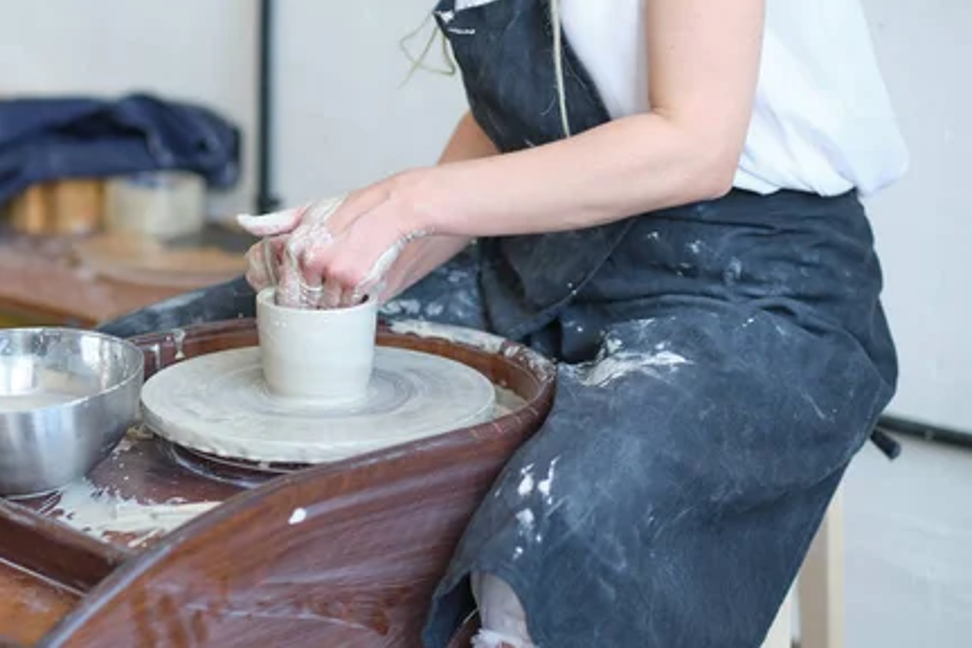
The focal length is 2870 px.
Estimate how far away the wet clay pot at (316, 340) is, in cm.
233.5
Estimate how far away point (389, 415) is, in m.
2.322
